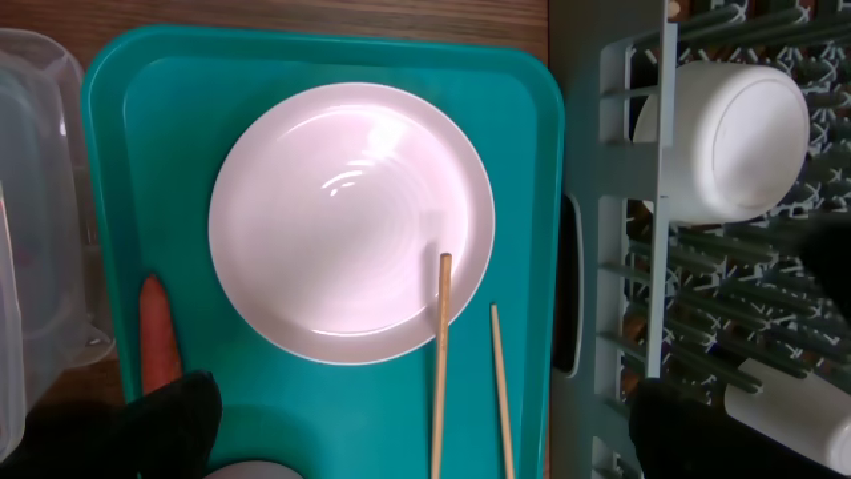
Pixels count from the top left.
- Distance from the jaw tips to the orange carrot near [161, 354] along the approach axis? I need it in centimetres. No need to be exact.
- The gripper's remaining advance to be level with the orange carrot near [161, 354] is 14 centimetres.
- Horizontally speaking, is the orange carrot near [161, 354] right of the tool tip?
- no
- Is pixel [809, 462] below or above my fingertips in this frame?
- In the frame, pixel [809, 462] is below the fingertips.
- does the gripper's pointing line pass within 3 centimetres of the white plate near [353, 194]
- no
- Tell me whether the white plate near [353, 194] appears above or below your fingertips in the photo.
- The white plate near [353, 194] appears above the fingertips in the photo.
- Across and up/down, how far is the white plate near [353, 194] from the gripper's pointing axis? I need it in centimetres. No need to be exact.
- The alignment correction needed for the white plate near [353, 194] in the gripper's own frame is 5 centimetres to the left and 3 centimetres down.
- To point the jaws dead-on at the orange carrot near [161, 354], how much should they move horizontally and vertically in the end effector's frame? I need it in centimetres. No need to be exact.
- The alignment correction needed for the orange carrot near [161, 354] in the gripper's frame is 16 centimetres to the left and 11 centimetres down.
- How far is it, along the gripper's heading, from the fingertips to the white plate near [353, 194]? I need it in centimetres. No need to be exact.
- For the fingertips to be even with the white plate near [353, 194], the arm must advance 21 centimetres.
